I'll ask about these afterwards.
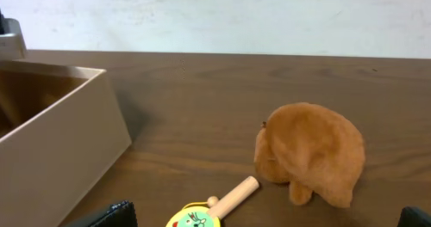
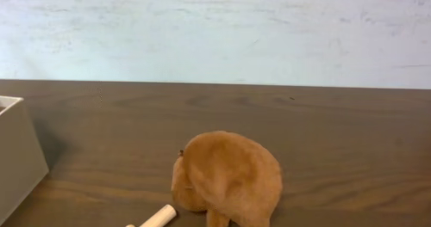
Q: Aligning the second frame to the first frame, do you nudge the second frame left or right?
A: right
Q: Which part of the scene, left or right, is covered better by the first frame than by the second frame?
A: left
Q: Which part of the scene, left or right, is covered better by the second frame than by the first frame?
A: right
